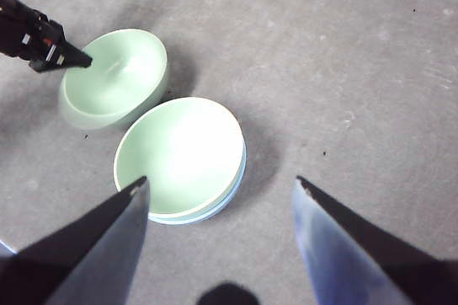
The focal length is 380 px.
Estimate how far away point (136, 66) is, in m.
0.53
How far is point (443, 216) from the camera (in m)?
0.37
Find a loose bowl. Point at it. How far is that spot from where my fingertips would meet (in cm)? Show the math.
Where the fingertips would meet: pixel (221, 185), depth ≈ 13.4 cm
Loose bowl: pixel (114, 89), depth ≈ 52.7 cm
Forward = object depth - fingertip depth = 52.7 - 13.4 = 39.3 cm
Right of the fingertips ≈ -14.9 cm
Down from the fingertips ≈ -5.8 cm
Straight-line distance = √(forward² + right² + down²) = √(39.3² + (-14.9)² + (-5.8)²) = 42.4 cm
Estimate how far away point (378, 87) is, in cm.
45.0
